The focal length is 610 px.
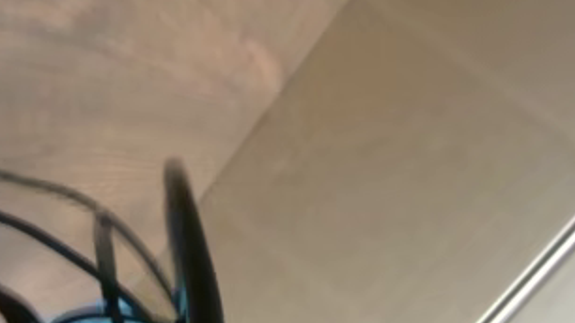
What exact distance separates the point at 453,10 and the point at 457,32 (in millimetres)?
32

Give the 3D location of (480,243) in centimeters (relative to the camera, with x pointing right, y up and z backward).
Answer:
(26.0, -11.3, -86.2)

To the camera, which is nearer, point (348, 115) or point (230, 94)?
point (230, 94)

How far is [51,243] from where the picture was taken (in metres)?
0.592

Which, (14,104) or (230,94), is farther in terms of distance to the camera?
(230,94)

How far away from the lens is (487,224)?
0.860 metres

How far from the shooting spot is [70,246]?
63.9 centimetres

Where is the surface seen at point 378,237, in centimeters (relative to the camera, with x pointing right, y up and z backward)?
(12.7, -11.0, -89.0)

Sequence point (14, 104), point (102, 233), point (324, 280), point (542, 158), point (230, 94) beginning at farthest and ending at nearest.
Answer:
point (324, 280), point (542, 158), point (230, 94), point (102, 233), point (14, 104)

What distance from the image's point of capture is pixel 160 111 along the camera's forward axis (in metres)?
0.614

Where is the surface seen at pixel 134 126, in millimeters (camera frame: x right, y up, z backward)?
(-149, 34, -582)

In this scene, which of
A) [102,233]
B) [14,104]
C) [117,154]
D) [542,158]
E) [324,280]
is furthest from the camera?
[324,280]

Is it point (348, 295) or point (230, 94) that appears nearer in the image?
point (230, 94)

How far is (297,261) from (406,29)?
0.369m

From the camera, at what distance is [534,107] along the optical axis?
0.854 metres

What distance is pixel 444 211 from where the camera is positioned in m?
0.873

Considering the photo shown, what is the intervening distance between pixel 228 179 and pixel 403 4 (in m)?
0.357

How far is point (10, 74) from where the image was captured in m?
0.381

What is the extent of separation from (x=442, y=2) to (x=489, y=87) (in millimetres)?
134

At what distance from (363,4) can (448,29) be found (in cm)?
12.2

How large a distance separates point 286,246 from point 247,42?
349 millimetres

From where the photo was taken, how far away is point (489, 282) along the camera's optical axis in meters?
0.860

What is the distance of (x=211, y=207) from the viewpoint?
0.945 m
